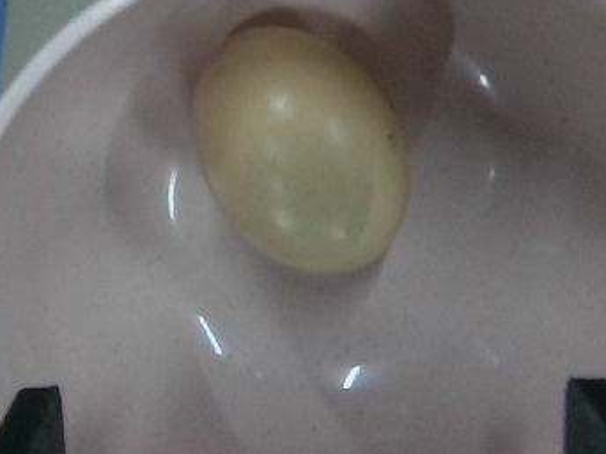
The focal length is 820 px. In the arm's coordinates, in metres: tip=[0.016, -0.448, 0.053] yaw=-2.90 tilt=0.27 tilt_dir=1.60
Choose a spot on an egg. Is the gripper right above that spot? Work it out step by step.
Egg: pixel (300, 142)
Where the gripper would land: (304, 262)
Offset right in the image ≈ -0.002 m
Offset up in the image ≈ 0.044 m
Image right, in the arm's axes = (cos(yaw), sin(yaw)) = (cos(-2.90), sin(-2.90)) = (-0.971, -0.239)
Image up, in the arm's axes = (-sin(yaw), cos(yaw)) = (0.239, -0.971)
Move = offset right × image right + offset up × image up = -0.002 × (-0.971, -0.239) + 0.044 × (0.239, -0.971) = (0.012, -0.042) m
Target = tip + move = (0.016, -0.448) + (0.012, -0.042) = (0.028, -0.490) m
Distance to move = √(0.012² + (-0.042)²) = 0.044 m
Lined up (within 0.02 m)? 0.044 ≥ 0.02, so no
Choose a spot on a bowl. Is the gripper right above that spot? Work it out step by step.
Bowl: pixel (603, 224)
Where the gripper would land: (304, 262)
Offset right in the image ≈ 0.064 m
Offset up in the image ≈ 0.023 m
Image right, in the arm's axes = (cos(yaw), sin(yaw)) = (cos(-2.90), sin(-2.90)) = (-0.971, -0.239)
Image up, in the arm's axes = (-sin(yaw), cos(yaw)) = (0.239, -0.971)
Move = offset right × image right + offset up × image up = 0.064 × (-0.971, -0.239) + 0.023 × (0.239, -0.971) = (-0.057, -0.038) m
Target = tip + move = (0.016, -0.448) + (-0.057, -0.038) = (-0.041, -0.486) m
Distance to move = √((-0.057)² + (-0.038)²) = 0.069 m
Lined up (within 0.02 m)? 0.069 ≥ 0.02, so no
